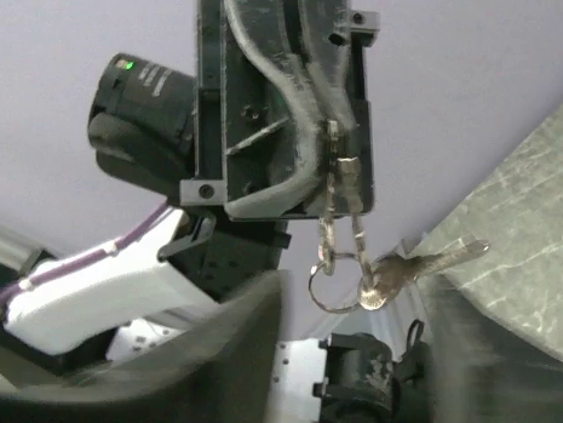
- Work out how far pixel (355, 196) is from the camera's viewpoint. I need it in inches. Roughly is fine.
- 7 inches
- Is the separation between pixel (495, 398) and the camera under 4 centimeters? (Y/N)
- N
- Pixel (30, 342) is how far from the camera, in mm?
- 461 millimeters
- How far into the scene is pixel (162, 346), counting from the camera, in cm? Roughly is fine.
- 10 centimeters
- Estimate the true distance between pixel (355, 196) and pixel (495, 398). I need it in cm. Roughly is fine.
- 12 centimeters
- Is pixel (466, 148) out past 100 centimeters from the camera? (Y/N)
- N
